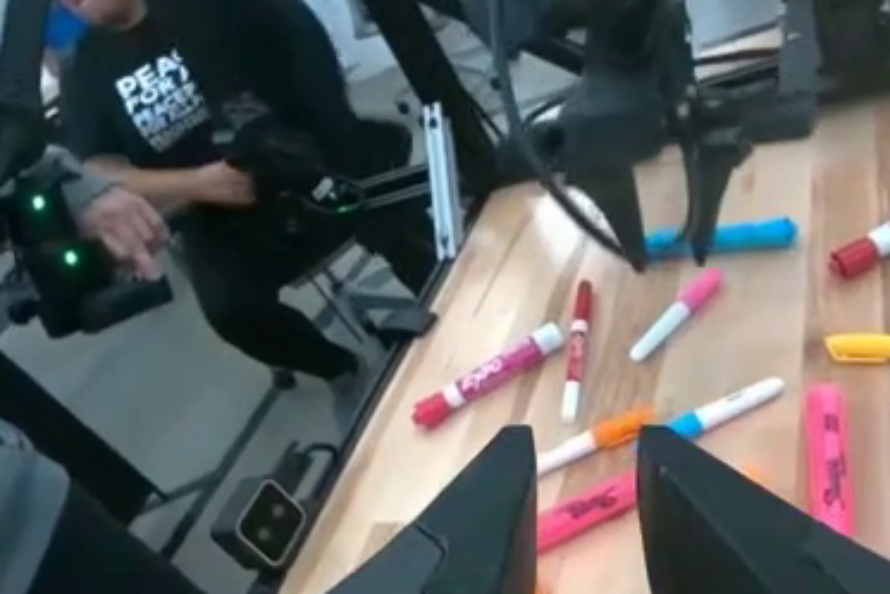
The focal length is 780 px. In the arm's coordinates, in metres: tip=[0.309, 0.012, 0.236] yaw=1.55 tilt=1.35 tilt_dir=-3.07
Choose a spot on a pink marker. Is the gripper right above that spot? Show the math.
Pink marker: pixel (538, 347)
Spot straight below the gripper: below the picture
Error right in the picture ≈ -0.088 m
Error up in the picture ≈ 0.357 m
Picture right, in the arm's axes = (cos(yaw), sin(yaw)) = (cos(1.55), sin(1.55)) = (0.021, 1.000)
Picture up, in the arm's axes = (-sin(yaw), cos(yaw)) = (-1.000, 0.021)
Move = error right × picture right + error up × picture up = -0.088 × (0.021, 1.000) + 0.357 × (-1.000, 0.021) = (-0.359, -0.081) m
New position = tip + move = (0.309, 0.012) + (-0.359, -0.081) = (-0.050, -0.069) m
Distance to move = √((-0.359)² + (-0.081)²) = 0.368 m
Lined up (within 0.02 m)? 0.368 ≥ 0.02, so no
